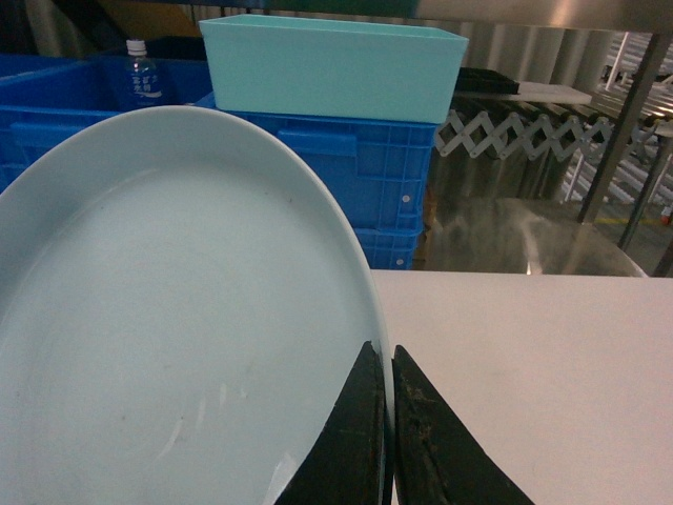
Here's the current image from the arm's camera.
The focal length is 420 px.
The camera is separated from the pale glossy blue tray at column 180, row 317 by 13.4 cm.
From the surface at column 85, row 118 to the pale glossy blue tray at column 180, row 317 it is 49.6 cm.
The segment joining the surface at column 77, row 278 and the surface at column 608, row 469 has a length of 44.5 cm.
